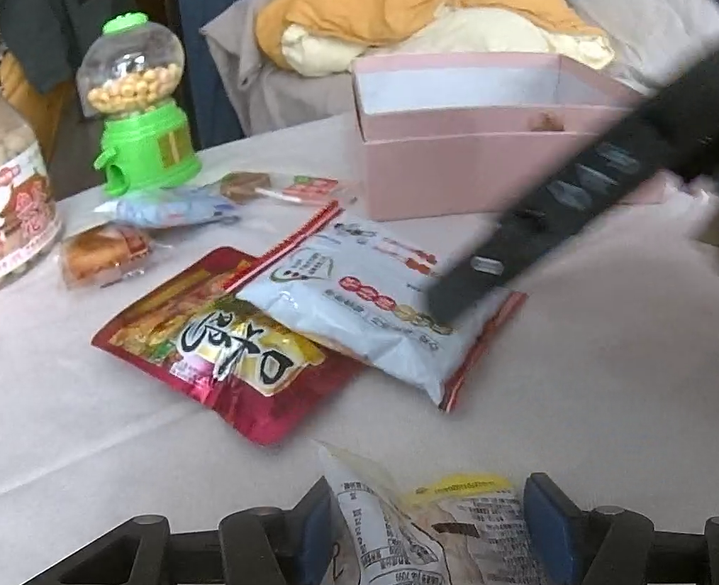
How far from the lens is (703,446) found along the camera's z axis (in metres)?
0.155

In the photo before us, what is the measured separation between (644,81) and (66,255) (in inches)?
42.29

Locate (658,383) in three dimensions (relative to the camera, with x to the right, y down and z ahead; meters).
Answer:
(0.118, 0.034, 0.184)

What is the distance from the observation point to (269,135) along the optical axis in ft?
1.592

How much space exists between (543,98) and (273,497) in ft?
1.431

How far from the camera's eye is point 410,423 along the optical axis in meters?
0.183

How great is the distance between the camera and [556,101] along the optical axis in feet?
1.498

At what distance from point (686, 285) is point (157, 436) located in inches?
10.20

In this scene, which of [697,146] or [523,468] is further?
[523,468]

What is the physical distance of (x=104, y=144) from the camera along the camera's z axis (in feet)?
1.274

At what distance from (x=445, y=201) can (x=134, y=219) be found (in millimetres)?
186

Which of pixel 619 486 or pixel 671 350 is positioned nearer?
pixel 619 486

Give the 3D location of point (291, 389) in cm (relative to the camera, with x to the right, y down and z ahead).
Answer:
(-2.4, 3.4, 18.6)

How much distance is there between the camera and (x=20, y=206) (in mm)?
313

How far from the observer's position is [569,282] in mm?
247

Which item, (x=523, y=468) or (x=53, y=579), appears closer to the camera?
(x=53, y=579)

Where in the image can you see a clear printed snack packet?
[437, 551]

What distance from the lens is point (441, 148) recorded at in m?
0.291
